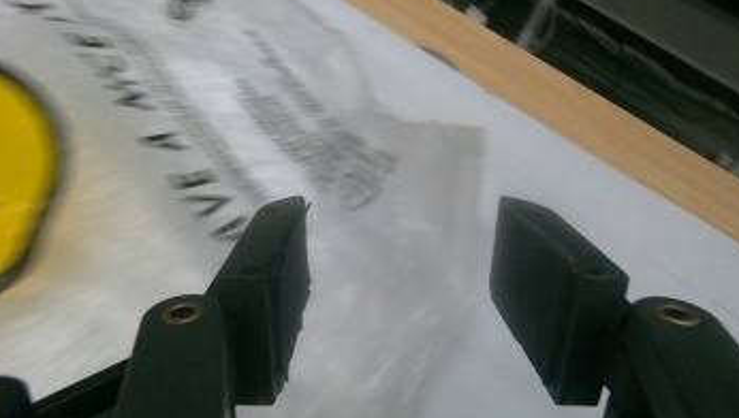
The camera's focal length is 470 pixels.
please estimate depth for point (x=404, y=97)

around 0.260m

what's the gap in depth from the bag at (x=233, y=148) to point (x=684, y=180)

around 0.099m

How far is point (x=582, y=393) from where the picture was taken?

around 0.077m

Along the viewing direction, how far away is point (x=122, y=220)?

around 0.169m

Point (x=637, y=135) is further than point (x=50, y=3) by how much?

around 0.097m

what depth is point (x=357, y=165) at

around 0.220m

